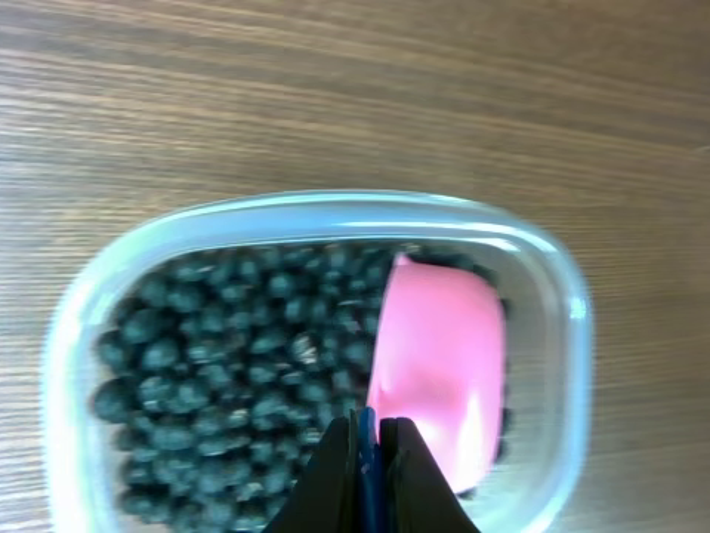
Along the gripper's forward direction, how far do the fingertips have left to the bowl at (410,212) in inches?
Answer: Approximately 2.5 inches.
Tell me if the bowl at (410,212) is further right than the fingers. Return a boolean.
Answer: True
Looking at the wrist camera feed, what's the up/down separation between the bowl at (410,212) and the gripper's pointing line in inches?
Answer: 1.1 inches up.
